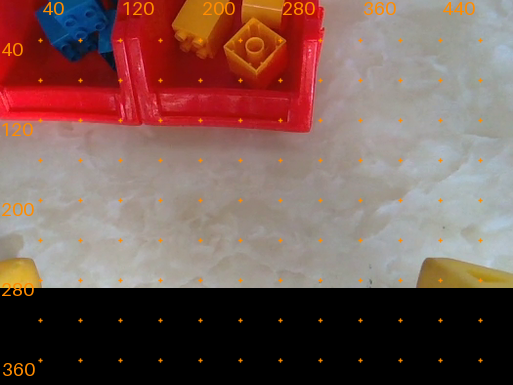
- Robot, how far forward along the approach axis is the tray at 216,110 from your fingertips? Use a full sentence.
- Moving straight along its axis, the tool tip reaches the level of the tray at 216,110 after 17.7 centimeters.
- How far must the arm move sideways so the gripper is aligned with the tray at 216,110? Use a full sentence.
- The side-to-side move that centers the gripper on the tray at 216,110 is 0.7 centimeters left.
